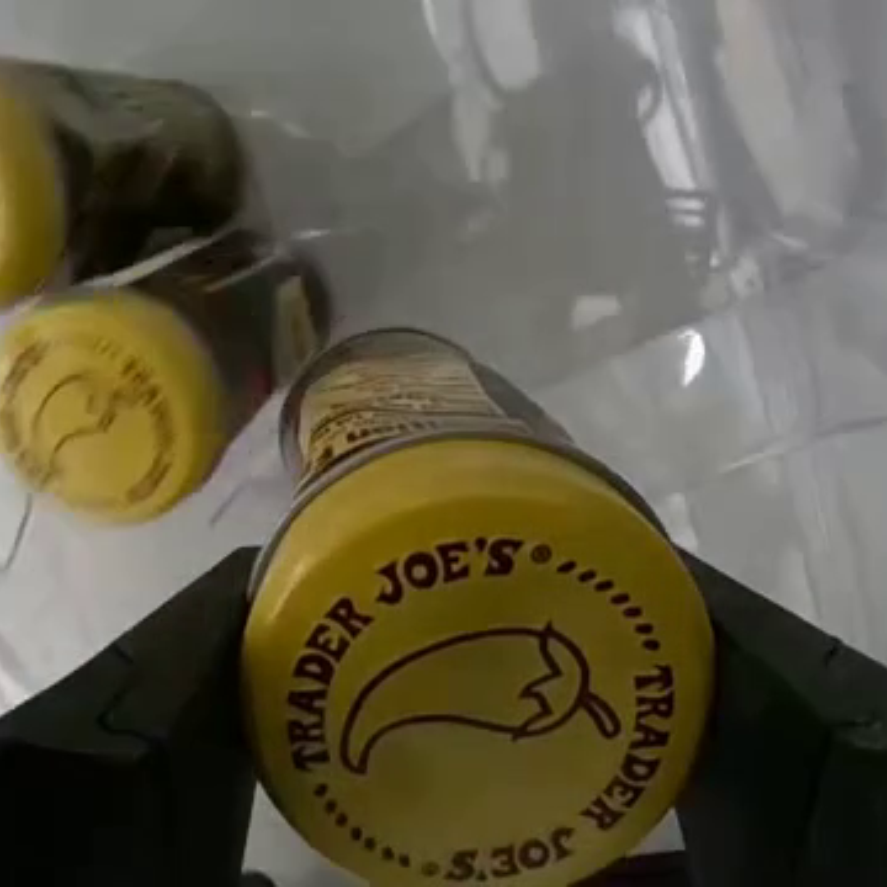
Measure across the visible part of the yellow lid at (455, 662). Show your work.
True span ≈ 4.4 cm
Edges: (242, 662), (710, 662)
Span in pixels = 710 − 242 = 468 px
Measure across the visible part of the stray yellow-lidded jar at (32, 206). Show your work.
True span ≈ 4.8 cm
Edges: (32, 62), (32, 294)
Span in pixels = 294 − 62 = 232 px
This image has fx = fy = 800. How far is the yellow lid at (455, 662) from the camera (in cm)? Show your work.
Distance = focal length × true span ÷ span in pixels = 800 × 4.4 ÷ 468 = 7.5 cm
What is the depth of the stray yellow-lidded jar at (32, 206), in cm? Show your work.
Distance = focal length × true span ÷ span in pixels = 800 × 4.8 ÷ 232 = 16.6 cm
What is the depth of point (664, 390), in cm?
26.0
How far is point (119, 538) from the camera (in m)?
0.323
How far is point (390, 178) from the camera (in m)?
0.252
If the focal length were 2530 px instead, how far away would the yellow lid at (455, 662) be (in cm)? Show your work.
Distance = focal length × true span ÷ span in pixels = 2530 × 4.4 ÷ 468 = 23.8 cm
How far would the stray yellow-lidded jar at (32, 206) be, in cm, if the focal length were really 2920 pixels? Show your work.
Distance = focal length × true span ÷ span in pixels = 2920 × 4.8 ÷ 232 = 60.4 cm
